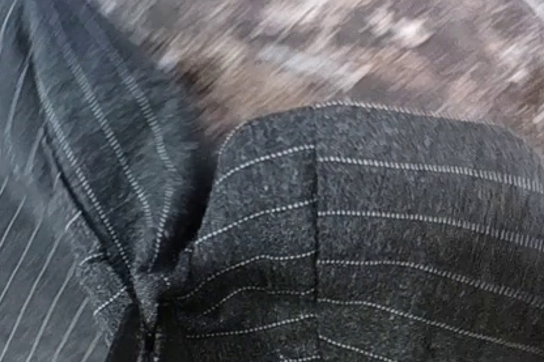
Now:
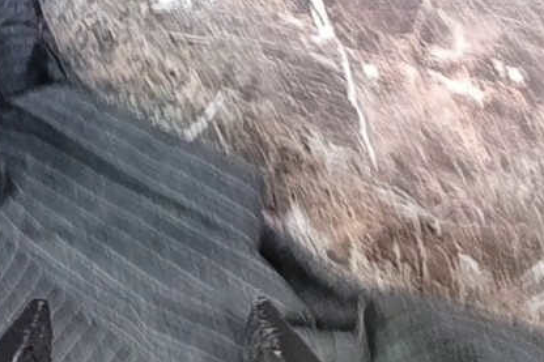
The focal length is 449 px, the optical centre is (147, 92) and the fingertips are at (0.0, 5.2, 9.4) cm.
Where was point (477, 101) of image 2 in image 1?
[347, 90]
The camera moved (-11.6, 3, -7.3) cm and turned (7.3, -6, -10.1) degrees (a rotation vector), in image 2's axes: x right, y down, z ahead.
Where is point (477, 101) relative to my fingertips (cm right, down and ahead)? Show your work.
Same point in image 1: (347, 90)
Lens distortion: large, but it mostly cancels out here
With the camera's turn undone = (347, 90) rotated by (-7.3, 6, 10.1) degrees = (401, 191)
Parallax in y = 191 - 101 = 90 px
Pixels from centre = 191 - 92 = 99 px
Depth = (focal length · move down - pixels from centre · move ahead) / parallax = (449 · 3 - 99 · (-7.3)) / 90 = (1347 - (-722.7)) / 90 = 2069.7 / 90 = 23.0 cm
Right of the camera ≈ 20.8 cm
Down from the camera ≈ 0.6 cm
Offset = (right, down, depth) - fingertips = (20.8, 0.6, 23.0) - (0.0, 5.2, 9.4) = (20.8, -4.6, 13.6) cm
Is that point where the fingertips would close? no
